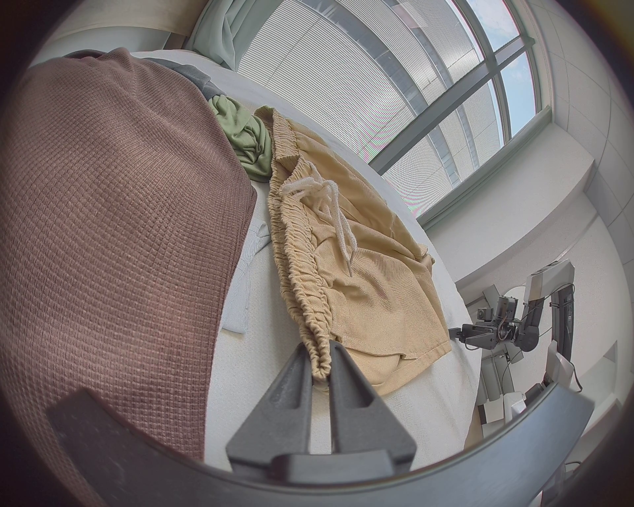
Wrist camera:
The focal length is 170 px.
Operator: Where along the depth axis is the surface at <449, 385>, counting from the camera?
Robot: Approx. 19.8 centimeters
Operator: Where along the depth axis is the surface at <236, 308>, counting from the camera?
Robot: Approx. 8.8 centimeters
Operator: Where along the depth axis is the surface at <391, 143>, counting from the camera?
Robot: Approx. 122.7 centimeters
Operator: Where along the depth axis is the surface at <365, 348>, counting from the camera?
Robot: Approx. 11.2 centimeters
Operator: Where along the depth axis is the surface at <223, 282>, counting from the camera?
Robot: Approx. 7.7 centimeters
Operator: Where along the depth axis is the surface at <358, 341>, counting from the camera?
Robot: Approx. 11.1 centimeters
